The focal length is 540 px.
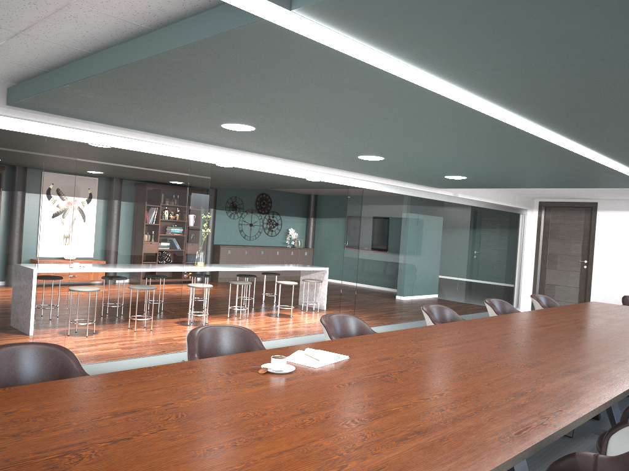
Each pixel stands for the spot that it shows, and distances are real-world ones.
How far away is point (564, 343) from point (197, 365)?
7.75 ft

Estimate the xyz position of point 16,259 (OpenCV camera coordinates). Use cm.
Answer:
(-219, 18, 401)

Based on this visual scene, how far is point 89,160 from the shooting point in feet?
14.3

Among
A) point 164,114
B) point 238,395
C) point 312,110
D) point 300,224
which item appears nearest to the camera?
point 238,395

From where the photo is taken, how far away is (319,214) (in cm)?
1438

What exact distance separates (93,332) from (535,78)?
12.4ft

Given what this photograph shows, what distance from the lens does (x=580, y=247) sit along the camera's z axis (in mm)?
9888

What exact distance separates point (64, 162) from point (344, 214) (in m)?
9.92

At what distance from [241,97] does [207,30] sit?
3.09 ft

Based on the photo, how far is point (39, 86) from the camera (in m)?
3.37

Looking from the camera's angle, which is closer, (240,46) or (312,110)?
(240,46)

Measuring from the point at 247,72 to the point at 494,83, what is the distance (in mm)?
1136

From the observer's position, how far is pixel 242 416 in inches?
68.3

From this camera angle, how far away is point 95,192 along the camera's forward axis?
4399 mm

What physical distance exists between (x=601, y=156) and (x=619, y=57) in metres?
2.40

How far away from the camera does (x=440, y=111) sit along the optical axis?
3087mm

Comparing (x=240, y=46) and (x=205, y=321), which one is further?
(x=205, y=321)

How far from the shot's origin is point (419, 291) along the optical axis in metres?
7.91

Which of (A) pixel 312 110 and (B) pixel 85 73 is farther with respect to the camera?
(A) pixel 312 110

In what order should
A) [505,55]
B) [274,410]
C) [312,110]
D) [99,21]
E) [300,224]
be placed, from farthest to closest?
[300,224] → [312,110] → [99,21] → [505,55] → [274,410]

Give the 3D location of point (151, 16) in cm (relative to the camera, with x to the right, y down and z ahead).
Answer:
(-71, -95, 236)

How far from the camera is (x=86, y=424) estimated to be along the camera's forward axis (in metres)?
1.58

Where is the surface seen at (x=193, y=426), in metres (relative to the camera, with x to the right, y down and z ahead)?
(-0.36, 0.57, 1.62)
